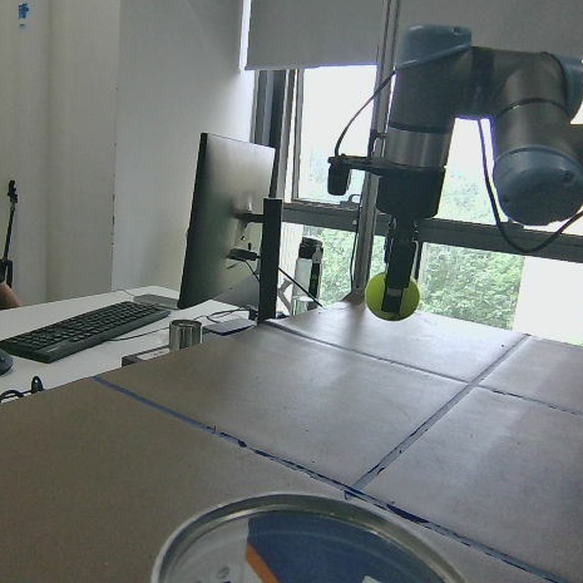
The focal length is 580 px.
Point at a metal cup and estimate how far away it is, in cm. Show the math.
Location: (184, 331)
Opposite edges: (169, 335), (201, 335)
Size in the image = 201 − 169 = 32 px
Physical size ≈ 5.4 cm
Distance from the camera = focal length × physical size / size in the image = 580 × 5.4 / 32 = 97.9 cm
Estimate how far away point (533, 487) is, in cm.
59.8
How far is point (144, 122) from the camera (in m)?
2.49
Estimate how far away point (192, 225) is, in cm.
102.6
